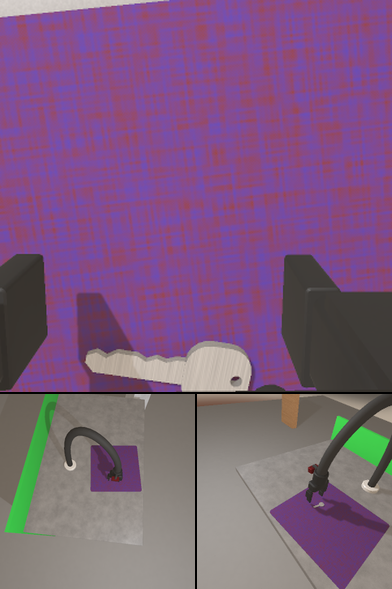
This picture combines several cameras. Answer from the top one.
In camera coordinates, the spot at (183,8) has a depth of 5.4 inches.
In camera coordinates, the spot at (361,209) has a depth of 5.8 inches.
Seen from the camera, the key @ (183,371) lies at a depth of 6.0 inches.
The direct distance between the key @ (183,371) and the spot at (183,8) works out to 4.6 inches.
